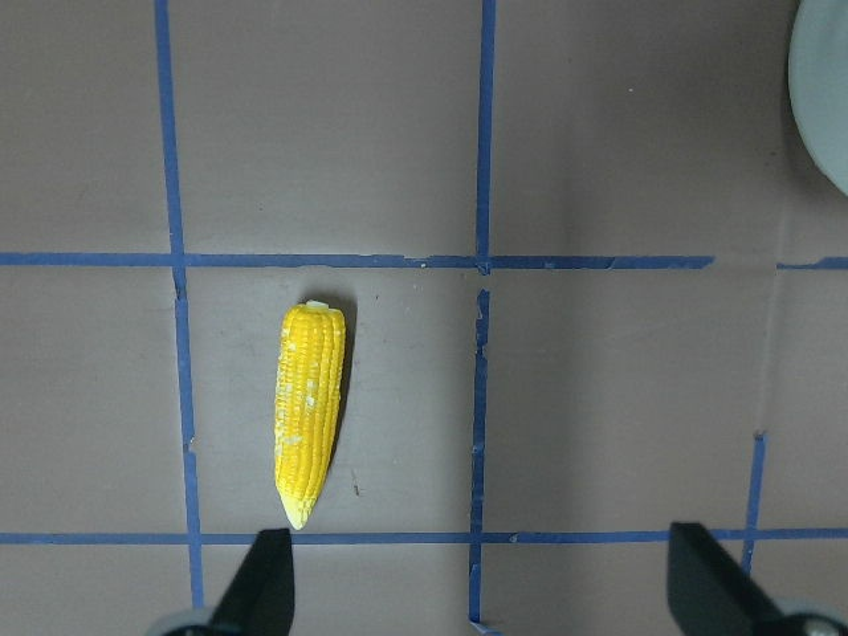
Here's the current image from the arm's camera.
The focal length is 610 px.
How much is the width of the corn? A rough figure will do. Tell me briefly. Close to 5 centimetres.
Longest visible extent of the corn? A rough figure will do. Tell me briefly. 18 centimetres or so.
